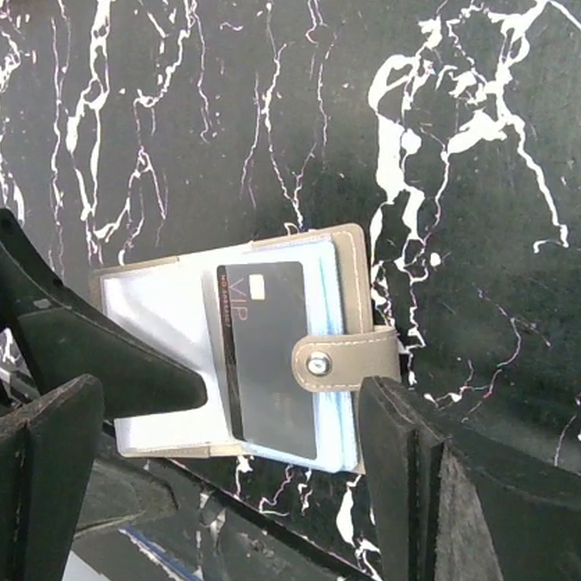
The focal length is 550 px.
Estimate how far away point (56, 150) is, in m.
0.351
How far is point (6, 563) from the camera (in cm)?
8.8
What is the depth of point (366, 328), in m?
0.216
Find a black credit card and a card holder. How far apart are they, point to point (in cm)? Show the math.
Black credit card: pixel (263, 309), depth ~ 24.1 cm
Card holder: pixel (331, 367), depth ~ 20.5 cm
Gap across the image ~ 3.4 cm
Depth gap = 24.1 - 20.5 = 3.6 cm
Total distance = sqrt(gap across the image**2 + depth gap**2) = sqrt(3.4**2 + 3.6**2) = 5.0 cm
